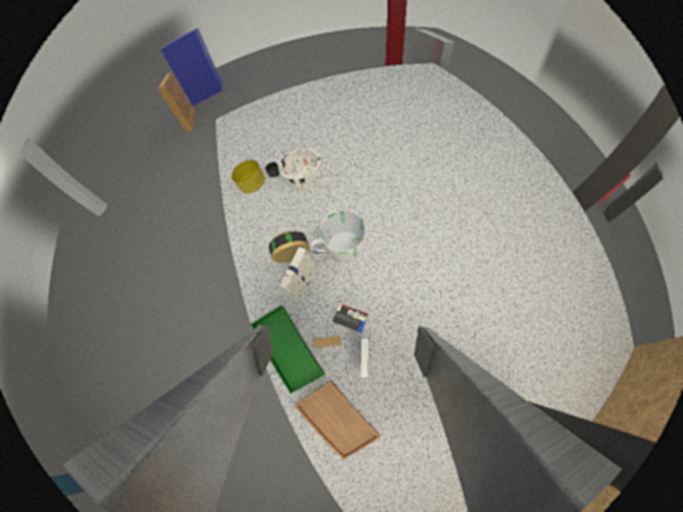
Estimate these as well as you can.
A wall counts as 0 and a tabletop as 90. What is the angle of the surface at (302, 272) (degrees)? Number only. 1
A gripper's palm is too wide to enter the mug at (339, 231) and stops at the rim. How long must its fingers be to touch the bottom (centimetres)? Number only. 8
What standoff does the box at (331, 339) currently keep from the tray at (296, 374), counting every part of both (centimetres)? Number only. 1
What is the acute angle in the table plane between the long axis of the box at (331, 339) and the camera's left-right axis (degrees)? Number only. 9
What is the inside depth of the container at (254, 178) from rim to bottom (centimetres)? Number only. 5
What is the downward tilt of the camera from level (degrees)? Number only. 69
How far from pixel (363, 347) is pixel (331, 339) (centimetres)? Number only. 10
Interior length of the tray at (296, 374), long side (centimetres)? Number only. 16
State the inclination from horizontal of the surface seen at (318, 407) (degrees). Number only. 0
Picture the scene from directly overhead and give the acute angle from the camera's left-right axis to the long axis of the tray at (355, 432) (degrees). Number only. 52
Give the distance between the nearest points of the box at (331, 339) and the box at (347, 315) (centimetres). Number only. 2
